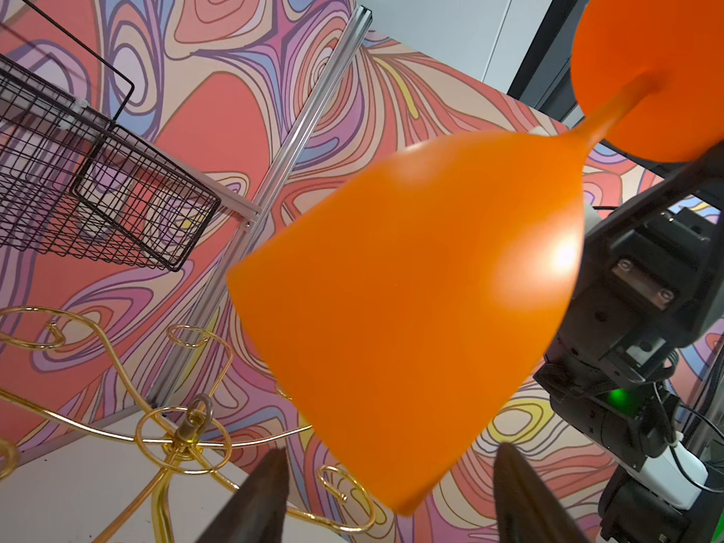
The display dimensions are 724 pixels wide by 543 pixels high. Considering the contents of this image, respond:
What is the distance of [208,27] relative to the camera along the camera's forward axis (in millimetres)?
498

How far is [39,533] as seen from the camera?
1.477 feet

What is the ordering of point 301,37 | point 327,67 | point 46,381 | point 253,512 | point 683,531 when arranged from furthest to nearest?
point 327,67
point 301,37
point 46,381
point 683,531
point 253,512

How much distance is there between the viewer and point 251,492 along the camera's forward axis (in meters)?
0.076

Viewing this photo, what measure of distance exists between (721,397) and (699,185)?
2.656 feet

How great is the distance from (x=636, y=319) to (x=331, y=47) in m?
0.804

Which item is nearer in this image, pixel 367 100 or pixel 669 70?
pixel 669 70

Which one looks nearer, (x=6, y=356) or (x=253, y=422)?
(x=6, y=356)

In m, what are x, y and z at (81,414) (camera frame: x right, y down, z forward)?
(-0.497, 0.239, 0.646)

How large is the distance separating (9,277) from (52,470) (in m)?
0.280

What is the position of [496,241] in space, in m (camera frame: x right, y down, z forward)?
(0.033, -0.007, 0.084)

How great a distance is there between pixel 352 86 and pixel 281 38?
21.1cm

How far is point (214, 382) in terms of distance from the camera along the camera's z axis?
0.816 meters

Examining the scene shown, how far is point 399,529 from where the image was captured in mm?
748

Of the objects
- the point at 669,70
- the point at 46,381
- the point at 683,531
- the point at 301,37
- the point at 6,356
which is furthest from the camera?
the point at 301,37

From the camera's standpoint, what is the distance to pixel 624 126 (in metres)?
0.145

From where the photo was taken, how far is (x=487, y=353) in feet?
0.267

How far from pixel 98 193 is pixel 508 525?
574 mm

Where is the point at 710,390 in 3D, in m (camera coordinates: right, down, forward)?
(0.697, 0.222, 0.646)

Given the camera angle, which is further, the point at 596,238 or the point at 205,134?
the point at 205,134

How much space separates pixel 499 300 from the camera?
0.271ft

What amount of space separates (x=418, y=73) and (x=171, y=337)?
2.546ft

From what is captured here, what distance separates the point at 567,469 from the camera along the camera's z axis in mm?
693
